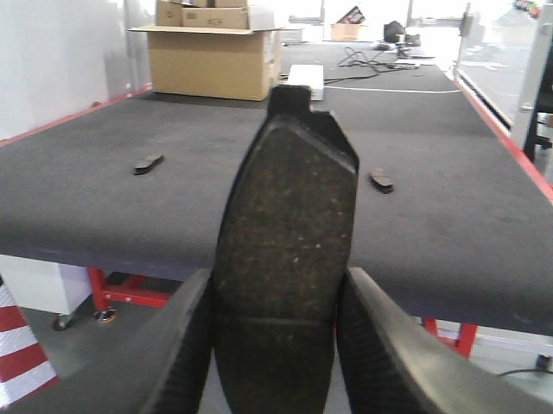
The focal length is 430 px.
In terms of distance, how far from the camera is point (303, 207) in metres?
0.119

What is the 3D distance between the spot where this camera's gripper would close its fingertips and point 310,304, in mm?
10

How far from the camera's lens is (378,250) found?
2.188 feet

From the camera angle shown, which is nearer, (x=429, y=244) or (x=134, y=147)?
(x=429, y=244)

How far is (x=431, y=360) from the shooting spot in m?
0.076

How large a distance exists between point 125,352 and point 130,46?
184.7 centimetres

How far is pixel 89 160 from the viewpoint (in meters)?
1.003

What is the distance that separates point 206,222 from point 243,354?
62.8 cm

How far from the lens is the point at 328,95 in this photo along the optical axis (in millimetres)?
1698

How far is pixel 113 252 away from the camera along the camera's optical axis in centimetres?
71.1

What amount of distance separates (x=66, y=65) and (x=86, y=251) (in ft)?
2.981

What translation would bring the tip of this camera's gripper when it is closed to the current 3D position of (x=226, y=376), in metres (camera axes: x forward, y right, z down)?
(0.006, -0.014, 0.024)

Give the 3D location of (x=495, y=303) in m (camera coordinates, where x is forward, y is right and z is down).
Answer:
(0.598, 0.305, 0.153)

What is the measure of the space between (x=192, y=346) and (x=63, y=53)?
1.510 meters

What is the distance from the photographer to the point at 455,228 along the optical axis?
2.372ft

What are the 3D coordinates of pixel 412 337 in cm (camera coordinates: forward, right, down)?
(8.3, 2.7, 2.8)

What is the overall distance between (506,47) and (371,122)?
518 millimetres

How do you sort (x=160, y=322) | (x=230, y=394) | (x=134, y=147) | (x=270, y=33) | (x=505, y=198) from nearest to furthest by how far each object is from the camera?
(x=160, y=322), (x=230, y=394), (x=505, y=198), (x=134, y=147), (x=270, y=33)

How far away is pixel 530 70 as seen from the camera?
1121 mm

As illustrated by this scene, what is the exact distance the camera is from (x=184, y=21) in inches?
62.58

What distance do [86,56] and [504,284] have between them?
1428mm

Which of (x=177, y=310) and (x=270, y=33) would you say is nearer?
(x=177, y=310)

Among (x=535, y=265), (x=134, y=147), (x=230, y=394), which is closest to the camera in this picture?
(x=230, y=394)

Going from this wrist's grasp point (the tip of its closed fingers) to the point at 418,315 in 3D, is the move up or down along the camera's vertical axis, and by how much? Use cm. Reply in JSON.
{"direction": "down", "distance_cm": 15.1}

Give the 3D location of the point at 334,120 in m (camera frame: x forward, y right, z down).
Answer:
(0.122, 0.017, -0.021)

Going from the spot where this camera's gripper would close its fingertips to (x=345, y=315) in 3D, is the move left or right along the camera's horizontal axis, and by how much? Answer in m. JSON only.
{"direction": "right", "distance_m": 0.018}

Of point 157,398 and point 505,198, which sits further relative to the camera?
point 505,198
